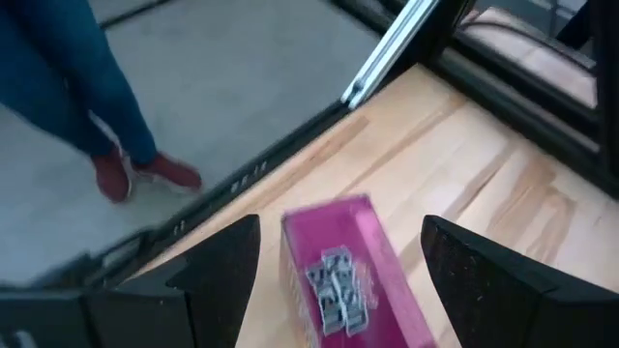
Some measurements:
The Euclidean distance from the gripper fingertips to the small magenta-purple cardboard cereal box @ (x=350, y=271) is 1.7 centimetres.
